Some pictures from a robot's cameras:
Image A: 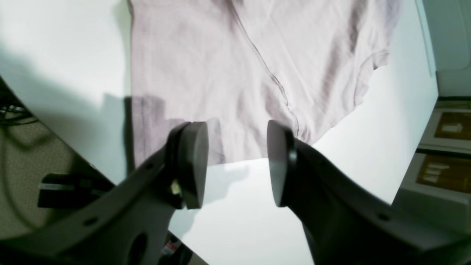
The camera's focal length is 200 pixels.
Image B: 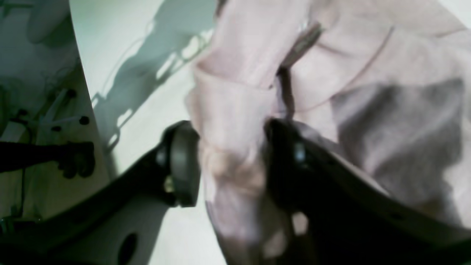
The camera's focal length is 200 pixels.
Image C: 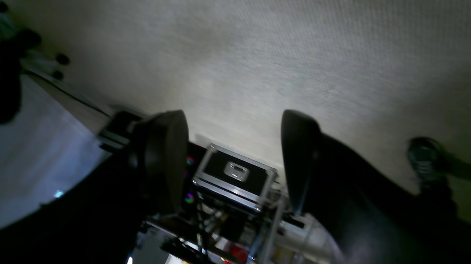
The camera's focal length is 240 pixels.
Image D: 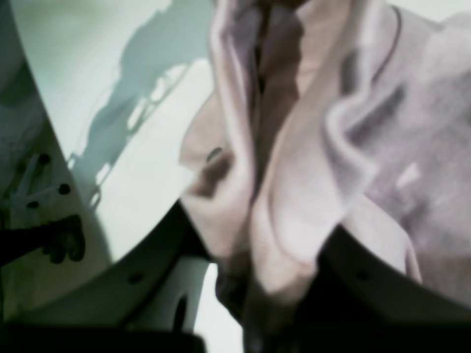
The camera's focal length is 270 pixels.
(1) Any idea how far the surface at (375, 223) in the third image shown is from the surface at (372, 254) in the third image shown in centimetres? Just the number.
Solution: 0.8
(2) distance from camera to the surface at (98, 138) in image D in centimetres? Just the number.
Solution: 29.1
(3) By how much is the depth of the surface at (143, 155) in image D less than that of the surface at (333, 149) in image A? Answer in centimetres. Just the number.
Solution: 5.9
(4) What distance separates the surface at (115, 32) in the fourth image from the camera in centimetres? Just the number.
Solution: 30.5
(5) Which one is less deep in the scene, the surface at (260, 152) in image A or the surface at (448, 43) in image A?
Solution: surface at (260, 152) in image A
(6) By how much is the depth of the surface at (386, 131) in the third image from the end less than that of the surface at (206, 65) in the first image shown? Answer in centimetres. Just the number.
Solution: 6.8
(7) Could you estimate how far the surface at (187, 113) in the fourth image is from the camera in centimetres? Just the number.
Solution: 23.5
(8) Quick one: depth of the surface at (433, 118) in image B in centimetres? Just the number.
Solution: 11.2
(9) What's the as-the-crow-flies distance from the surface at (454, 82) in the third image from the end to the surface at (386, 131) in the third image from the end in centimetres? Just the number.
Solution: 5.0
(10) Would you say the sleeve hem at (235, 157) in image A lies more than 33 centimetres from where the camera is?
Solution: No.
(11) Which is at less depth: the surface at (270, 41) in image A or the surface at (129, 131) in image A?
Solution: surface at (129, 131) in image A
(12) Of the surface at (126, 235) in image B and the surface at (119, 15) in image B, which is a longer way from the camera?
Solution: surface at (119, 15) in image B
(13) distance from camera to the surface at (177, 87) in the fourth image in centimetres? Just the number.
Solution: 24.6
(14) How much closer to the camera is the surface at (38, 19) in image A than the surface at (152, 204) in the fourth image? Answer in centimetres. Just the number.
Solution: 12.8
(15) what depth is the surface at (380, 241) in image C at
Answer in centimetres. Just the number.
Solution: 5.7
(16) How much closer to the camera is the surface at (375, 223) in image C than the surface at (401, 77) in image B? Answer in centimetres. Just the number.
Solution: 6.2
